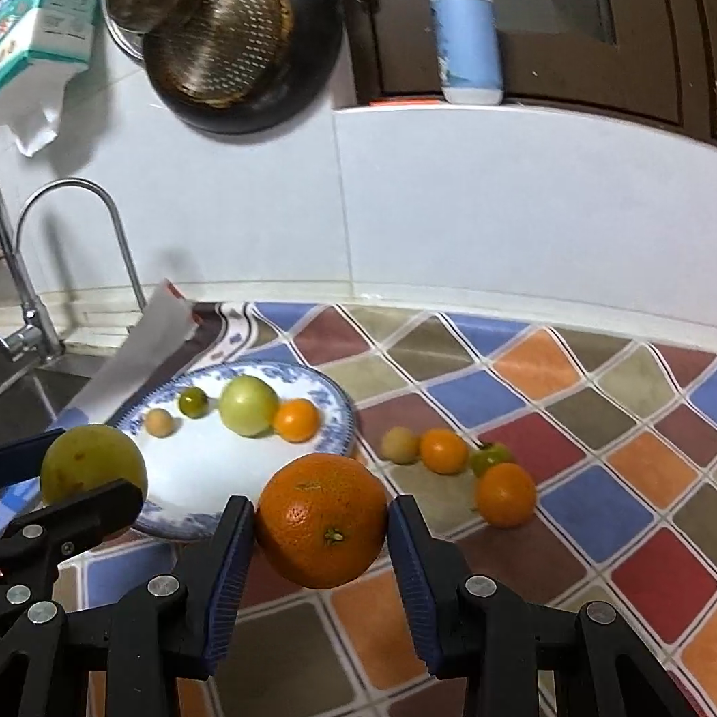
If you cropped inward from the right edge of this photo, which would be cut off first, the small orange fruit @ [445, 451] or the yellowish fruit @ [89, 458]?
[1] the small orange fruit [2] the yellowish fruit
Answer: 1
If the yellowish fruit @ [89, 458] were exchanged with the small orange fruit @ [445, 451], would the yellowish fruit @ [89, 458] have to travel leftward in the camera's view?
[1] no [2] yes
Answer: 1
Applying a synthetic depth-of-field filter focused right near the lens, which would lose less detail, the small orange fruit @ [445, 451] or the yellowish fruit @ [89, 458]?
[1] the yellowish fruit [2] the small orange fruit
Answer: 1
